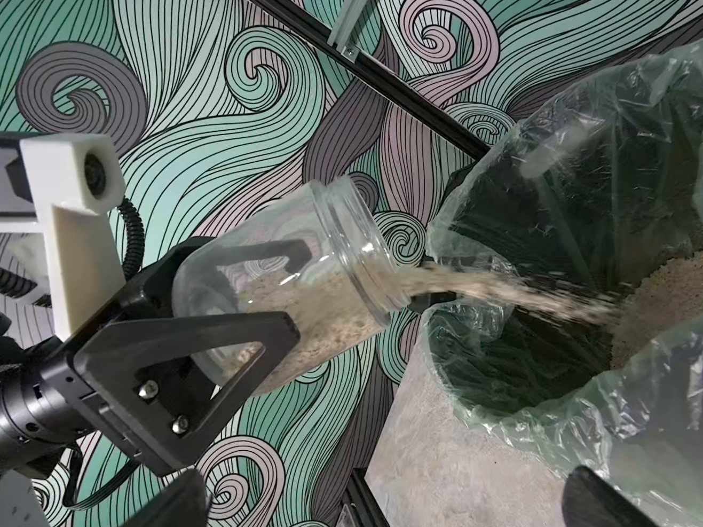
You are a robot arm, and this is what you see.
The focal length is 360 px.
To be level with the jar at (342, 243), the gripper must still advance 3 in.
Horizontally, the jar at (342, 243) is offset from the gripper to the left.
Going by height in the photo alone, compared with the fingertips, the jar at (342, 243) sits higher.
